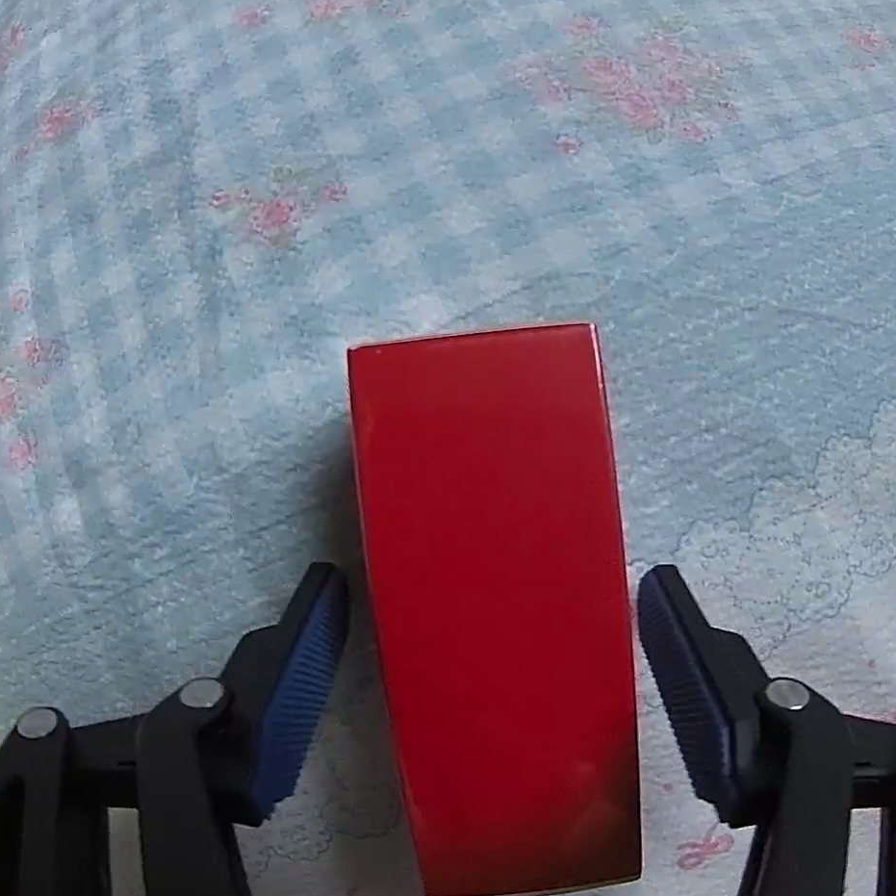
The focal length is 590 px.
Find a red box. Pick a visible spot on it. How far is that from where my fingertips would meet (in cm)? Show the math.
Where the fingertips would meet: pixel (494, 587), depth ≈ 12.9 cm
Red box: pixel (494, 600), depth ≈ 9.0 cm
Forward = object depth - fingertip depth = 9.0 - 12.9 = -3.9 cm
Right of the fingertips ≈ 0.0 cm
Down from the fingertips ≈ -0.9 cm
Distance = sqrt(forward^2 + right^2 + down^2) = sqrt((-3.9)^2 + 0.0^2 + (-0.9)^2) = 4.0 cm
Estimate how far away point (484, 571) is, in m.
0.09
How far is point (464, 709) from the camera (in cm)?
8.8
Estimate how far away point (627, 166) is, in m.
0.14
